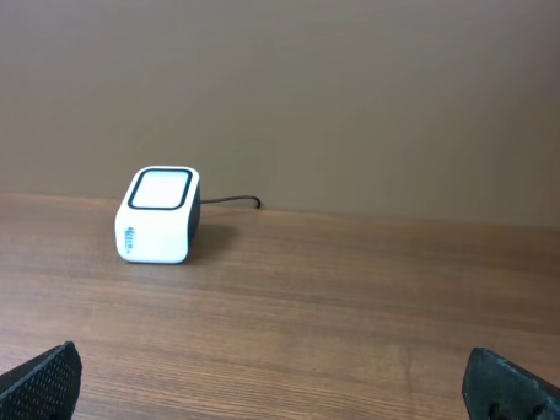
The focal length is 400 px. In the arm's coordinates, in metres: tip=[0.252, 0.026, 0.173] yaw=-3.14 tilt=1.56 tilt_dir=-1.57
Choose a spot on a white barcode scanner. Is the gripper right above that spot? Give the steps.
White barcode scanner: pixel (157, 219)
Where the gripper would land: below the image
Gap right in the image ~ -0.140 m
Gap up in the image ~ 0.361 m
Image right, in the arm's axes = (cos(yaw), sin(yaw)) = (cos(-3.14), sin(-3.14)) = (-1.000, -0.002)
Image up, in the arm's axes = (-sin(yaw), cos(yaw)) = (0.002, -1.000)
Move = gap right * image right + gap up * image up = -0.140 * (-1.000, -0.002) + 0.361 * (0.002, -1.000) = (0.141, -0.361) m
New position = tip + move = (0.252, 0.026) + (0.141, -0.361) = (0.393, -0.335) m
Distance to move = sqrt(0.141**2 + (-0.361)**2) = 0.388 m
Lined up (within 0.02 m)? 0.388 >= 0.02, so no
